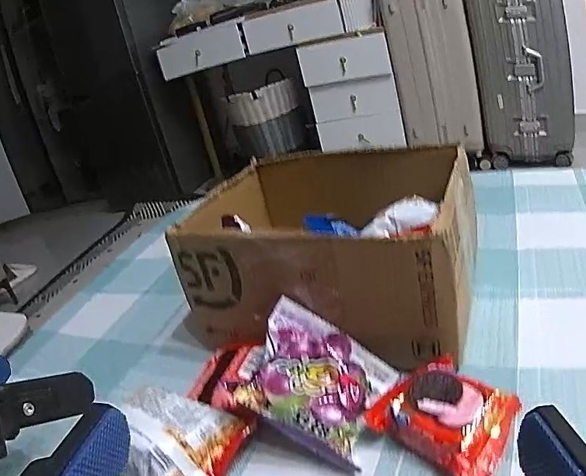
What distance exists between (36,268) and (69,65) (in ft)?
3.275

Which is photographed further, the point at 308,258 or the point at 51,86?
the point at 51,86

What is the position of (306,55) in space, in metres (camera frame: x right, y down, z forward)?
(0.046, -0.717, 1.777)

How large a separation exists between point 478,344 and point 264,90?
69.64 inches

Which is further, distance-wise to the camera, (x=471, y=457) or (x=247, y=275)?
(x=247, y=275)

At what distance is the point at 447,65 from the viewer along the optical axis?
1616 mm

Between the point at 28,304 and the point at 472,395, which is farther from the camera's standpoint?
the point at 28,304

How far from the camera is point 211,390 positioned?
0.994 ft

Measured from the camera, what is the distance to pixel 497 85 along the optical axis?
1.570m

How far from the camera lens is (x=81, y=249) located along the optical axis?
2.094 m

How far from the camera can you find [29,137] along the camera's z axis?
246.7cm

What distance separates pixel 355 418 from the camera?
250 mm

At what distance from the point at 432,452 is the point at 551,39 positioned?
5.469 feet

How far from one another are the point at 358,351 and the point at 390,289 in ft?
0.156

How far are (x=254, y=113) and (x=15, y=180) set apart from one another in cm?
173.3

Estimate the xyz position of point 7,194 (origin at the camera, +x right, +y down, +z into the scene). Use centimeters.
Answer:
(-187.5, -32.0, 272.6)

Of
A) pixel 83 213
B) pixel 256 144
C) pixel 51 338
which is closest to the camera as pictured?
pixel 51 338

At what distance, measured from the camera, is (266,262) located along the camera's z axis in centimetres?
30.2

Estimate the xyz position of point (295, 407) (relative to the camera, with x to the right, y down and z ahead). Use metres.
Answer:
(0.001, 0.091, 0.247)

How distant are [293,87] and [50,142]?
4.729ft

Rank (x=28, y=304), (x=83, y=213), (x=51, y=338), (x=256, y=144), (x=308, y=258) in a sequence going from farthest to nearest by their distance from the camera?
(x=83, y=213) → (x=256, y=144) → (x=28, y=304) → (x=51, y=338) → (x=308, y=258)

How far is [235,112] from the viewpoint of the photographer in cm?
198.4

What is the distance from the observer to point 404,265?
0.849 feet
